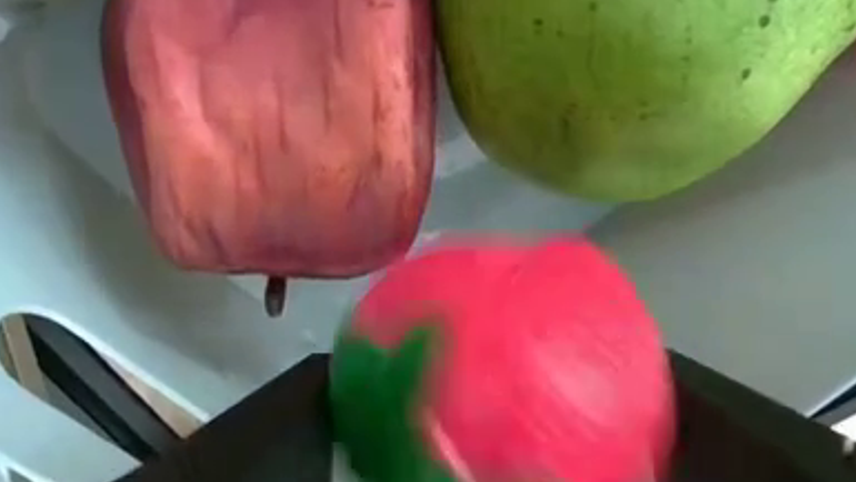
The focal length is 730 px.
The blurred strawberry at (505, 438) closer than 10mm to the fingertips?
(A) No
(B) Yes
(A) No

